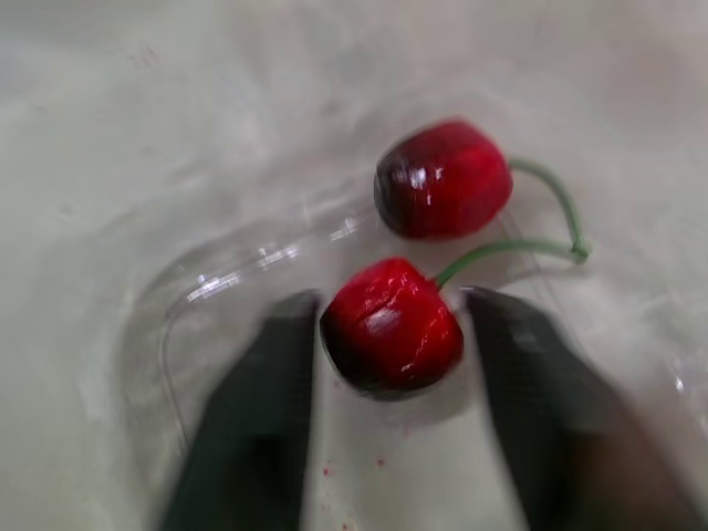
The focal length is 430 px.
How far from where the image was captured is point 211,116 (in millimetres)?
130

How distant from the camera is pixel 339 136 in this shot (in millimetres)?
123

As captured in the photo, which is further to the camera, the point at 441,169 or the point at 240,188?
the point at 240,188

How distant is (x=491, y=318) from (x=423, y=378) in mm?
18

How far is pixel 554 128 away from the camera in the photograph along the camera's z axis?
0.386 feet

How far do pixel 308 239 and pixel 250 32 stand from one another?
7.0cm

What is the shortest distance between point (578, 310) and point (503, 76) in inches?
2.67

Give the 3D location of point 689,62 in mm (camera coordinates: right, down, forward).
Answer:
(92, -56, 119)

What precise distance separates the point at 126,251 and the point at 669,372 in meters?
0.15

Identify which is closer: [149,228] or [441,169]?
[441,169]

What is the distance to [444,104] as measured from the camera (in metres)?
0.12

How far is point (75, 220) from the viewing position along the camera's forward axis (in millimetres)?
127

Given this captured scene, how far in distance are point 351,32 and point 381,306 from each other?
0.09 meters

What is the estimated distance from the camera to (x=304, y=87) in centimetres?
12.9

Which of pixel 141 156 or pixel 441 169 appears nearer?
pixel 441 169

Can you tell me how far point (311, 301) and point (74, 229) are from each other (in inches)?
3.20

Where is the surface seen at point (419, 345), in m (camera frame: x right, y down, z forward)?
(0.013, 0.016, 0.086)

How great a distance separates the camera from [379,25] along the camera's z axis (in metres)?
0.13

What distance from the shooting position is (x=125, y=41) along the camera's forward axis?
0.450 feet

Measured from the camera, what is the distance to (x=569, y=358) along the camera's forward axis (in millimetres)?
70

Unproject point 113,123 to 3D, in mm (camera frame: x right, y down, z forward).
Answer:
(-74, -43, 132)
